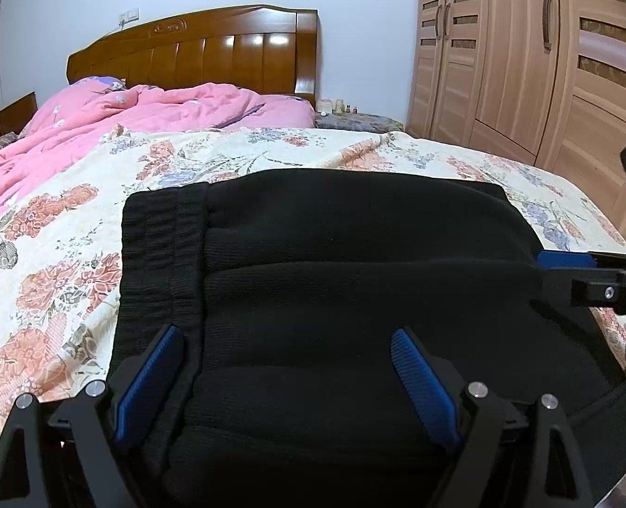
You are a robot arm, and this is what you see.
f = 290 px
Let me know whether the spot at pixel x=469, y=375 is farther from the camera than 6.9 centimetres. yes
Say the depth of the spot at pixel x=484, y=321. 12.1 centimetres
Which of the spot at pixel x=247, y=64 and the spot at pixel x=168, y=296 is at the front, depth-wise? the spot at pixel x=168, y=296
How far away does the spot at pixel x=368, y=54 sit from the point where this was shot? 140.1 centimetres
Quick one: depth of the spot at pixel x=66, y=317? 14.9 centimetres
